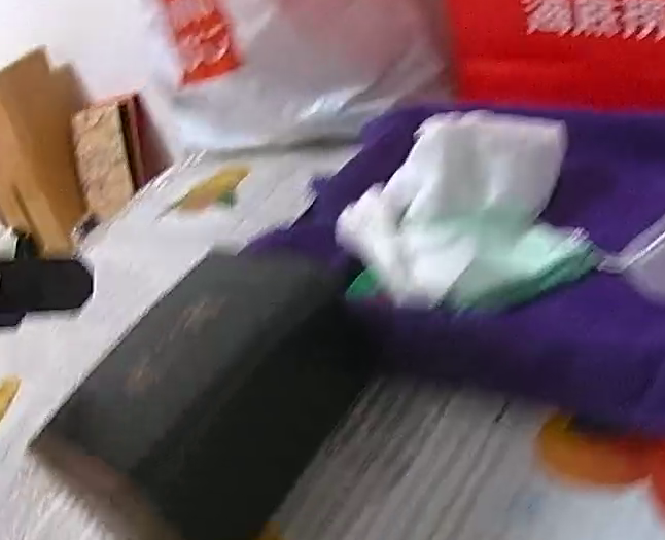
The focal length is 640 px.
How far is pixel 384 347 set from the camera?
0.255 metres

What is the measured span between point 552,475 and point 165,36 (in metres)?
0.467

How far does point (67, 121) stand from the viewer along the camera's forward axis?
954 millimetres

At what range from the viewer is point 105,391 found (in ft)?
0.739

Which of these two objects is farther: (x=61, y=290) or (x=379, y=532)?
(x=379, y=532)

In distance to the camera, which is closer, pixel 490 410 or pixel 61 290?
pixel 61 290

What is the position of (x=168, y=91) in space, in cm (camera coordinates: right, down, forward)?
(-15.4, -16.3, 54.6)

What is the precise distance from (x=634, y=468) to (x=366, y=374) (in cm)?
11.6

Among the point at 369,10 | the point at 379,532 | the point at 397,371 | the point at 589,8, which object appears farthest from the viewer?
the point at 369,10

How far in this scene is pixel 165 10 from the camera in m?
0.480

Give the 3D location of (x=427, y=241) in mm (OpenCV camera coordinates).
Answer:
(44, -13, 297)

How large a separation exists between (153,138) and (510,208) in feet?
2.341

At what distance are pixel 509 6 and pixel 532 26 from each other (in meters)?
0.022

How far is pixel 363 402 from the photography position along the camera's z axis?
264 mm

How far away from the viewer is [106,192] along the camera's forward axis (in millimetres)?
940

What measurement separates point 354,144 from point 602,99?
0.189 metres

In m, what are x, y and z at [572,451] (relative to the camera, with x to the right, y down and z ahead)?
(0.086, 0.065, 0.209)

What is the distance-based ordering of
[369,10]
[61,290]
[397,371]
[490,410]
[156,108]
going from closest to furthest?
[61,290] < [490,410] < [397,371] < [369,10] < [156,108]

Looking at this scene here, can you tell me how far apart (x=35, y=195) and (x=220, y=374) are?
34.90 inches

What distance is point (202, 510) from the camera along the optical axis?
0.197m

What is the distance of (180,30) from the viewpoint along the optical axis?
1.553ft

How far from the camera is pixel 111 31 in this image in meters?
0.831

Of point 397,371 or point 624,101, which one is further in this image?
point 624,101
